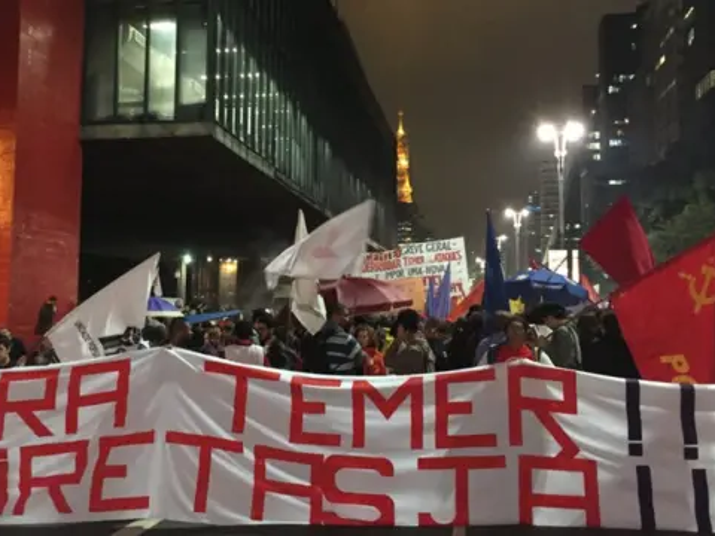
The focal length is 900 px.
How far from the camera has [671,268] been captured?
6251 mm

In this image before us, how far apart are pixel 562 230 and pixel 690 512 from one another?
74.1ft

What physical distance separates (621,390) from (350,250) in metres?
3.96

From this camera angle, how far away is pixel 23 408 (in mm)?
6477

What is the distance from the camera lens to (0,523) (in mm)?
6318

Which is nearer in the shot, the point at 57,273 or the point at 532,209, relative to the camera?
the point at 57,273

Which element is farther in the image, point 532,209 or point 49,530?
point 532,209

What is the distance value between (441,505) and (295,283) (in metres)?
4.21

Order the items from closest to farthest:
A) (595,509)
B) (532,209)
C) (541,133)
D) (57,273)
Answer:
(595,509) → (57,273) → (541,133) → (532,209)

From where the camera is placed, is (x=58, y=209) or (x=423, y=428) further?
(x=58, y=209)

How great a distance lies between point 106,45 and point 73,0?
4.39 feet

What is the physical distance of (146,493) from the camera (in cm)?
627

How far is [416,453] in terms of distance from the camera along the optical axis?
244 inches

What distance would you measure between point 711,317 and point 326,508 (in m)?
2.93

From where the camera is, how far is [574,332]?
10.0 meters

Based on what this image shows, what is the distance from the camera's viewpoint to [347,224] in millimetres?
9461

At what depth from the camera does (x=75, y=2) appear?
793 inches

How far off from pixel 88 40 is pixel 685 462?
725 inches

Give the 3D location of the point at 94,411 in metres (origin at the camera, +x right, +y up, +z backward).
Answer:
(-1.87, -1.02, -6.39)

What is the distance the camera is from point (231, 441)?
6295 millimetres

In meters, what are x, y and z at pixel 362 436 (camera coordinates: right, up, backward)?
(0.04, -1.17, -6.24)

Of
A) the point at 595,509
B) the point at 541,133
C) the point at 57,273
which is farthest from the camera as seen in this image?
the point at 541,133

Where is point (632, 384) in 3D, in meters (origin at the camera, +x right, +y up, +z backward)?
(1.84, -0.78, -6.08)
